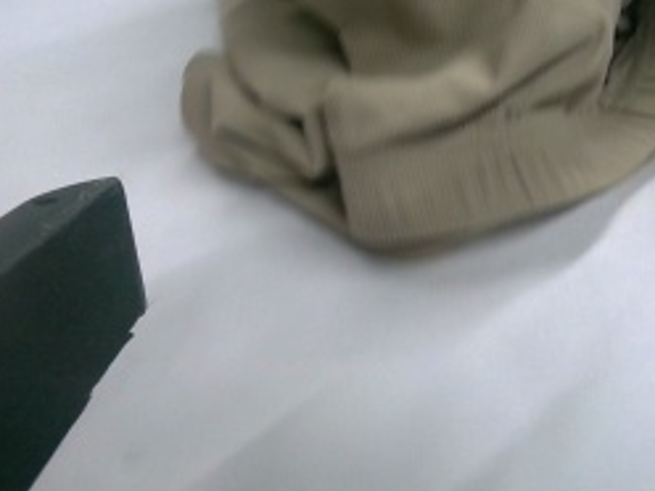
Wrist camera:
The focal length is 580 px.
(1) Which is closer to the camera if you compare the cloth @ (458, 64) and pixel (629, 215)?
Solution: the cloth @ (458, 64)
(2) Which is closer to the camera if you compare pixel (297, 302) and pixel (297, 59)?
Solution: pixel (297, 302)
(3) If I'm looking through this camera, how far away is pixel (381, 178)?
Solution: 14.9 cm
